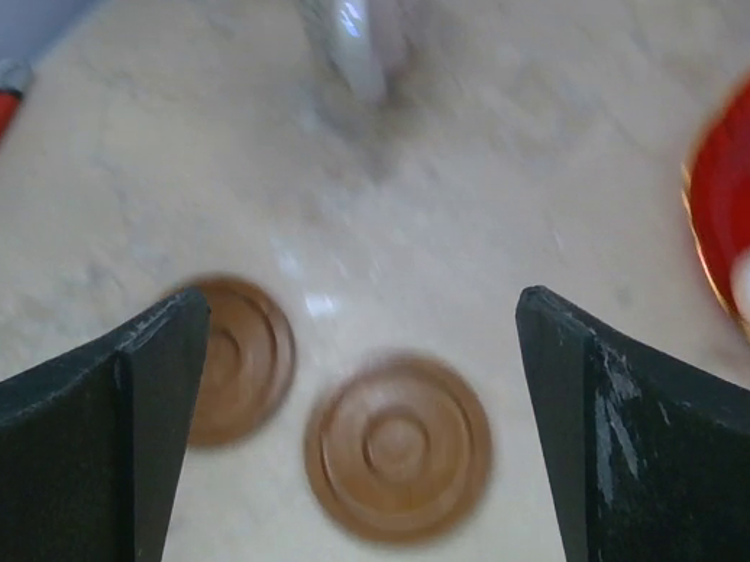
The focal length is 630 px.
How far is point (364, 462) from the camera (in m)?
0.37
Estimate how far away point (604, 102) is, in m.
0.44
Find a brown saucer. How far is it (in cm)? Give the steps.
Position in the image: (397, 432)
Edge pixels: (315, 495), (482, 411)
Size in the image = sqrt((482 - 315)**2 + (495 - 411)**2) = 187 px
Real size ~ 10.9 cm
Depth = focal length * real size / size in the image = 630 * 10.9 / 187 = 36.7 cm
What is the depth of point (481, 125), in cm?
44.4
